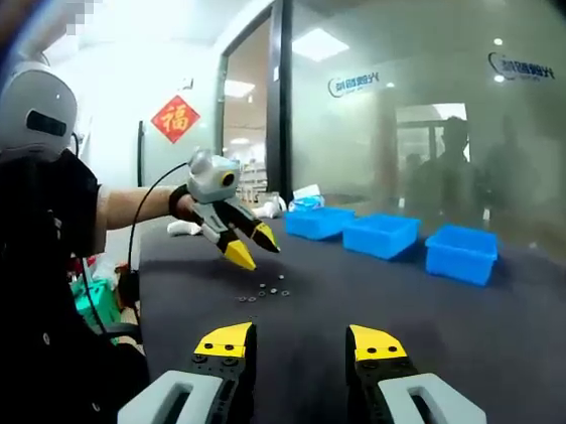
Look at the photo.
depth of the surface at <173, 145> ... 1593 mm.
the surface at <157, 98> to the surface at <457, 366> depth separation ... 1335 mm.
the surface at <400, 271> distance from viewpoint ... 287 mm.
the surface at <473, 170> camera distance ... 404 mm.
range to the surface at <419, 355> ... 120 mm.
